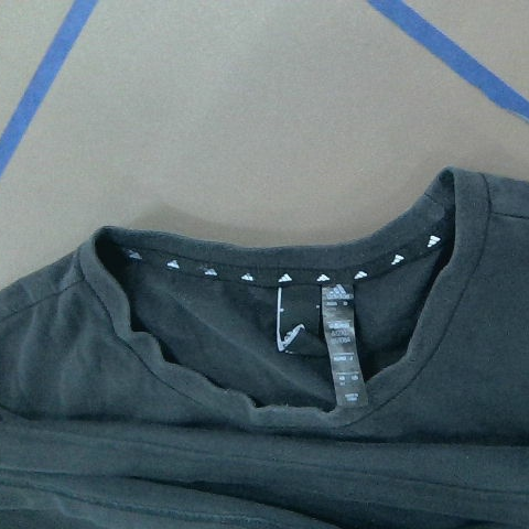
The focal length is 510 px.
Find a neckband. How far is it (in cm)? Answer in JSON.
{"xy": [452, 204], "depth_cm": 22.6}
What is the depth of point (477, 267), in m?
0.234
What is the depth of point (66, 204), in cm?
26.9
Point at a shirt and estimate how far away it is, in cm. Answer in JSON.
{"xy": [472, 364], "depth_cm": 24.4}
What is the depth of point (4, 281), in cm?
27.9
